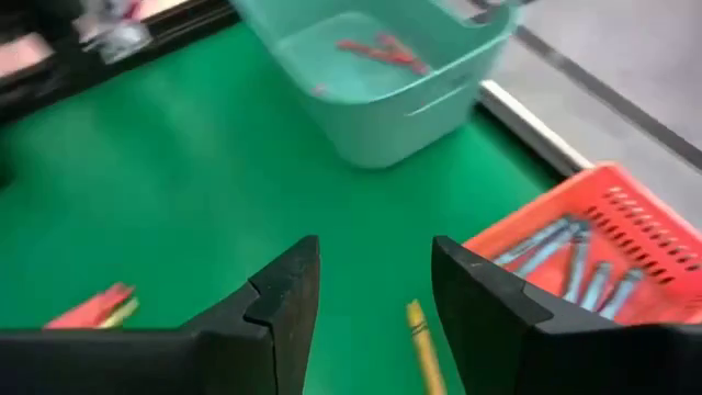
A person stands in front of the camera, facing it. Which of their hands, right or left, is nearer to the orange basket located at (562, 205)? left
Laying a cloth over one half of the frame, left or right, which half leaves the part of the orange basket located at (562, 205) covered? right
